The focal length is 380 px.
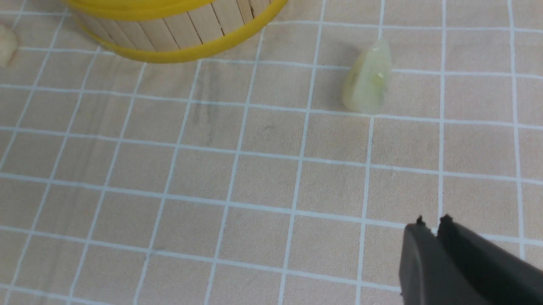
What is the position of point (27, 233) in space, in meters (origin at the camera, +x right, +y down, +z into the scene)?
(-0.188, 0.059, 0.297)

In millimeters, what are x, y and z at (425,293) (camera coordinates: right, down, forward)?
(32, 29, 82)

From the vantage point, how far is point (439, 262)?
93 millimetres

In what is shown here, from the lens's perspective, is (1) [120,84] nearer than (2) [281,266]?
No

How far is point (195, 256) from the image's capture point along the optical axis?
27.2 cm

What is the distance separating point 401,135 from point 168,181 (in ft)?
0.585

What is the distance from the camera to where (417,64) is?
30.1cm

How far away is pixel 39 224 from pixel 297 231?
19.9 cm

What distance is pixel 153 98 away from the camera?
0.325 meters

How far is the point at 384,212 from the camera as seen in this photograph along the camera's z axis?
264mm

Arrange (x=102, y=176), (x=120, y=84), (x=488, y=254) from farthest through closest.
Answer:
(x=120, y=84) → (x=102, y=176) → (x=488, y=254)

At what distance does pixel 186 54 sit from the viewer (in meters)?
0.325

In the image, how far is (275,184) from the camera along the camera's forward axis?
0.927 ft

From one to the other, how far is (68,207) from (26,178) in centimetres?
5.0

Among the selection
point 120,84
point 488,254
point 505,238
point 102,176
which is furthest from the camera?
point 120,84

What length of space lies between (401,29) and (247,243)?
21.0 centimetres

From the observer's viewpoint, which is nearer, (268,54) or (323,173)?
(323,173)

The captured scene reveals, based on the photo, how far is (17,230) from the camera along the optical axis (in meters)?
0.299

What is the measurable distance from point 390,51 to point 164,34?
179 mm

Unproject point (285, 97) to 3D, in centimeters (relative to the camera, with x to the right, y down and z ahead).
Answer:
(1.0, -4.8, 30.7)

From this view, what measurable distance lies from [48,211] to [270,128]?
0.607ft

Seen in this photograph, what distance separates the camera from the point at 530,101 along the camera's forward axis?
27.7cm

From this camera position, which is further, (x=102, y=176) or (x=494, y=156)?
(x=102, y=176)
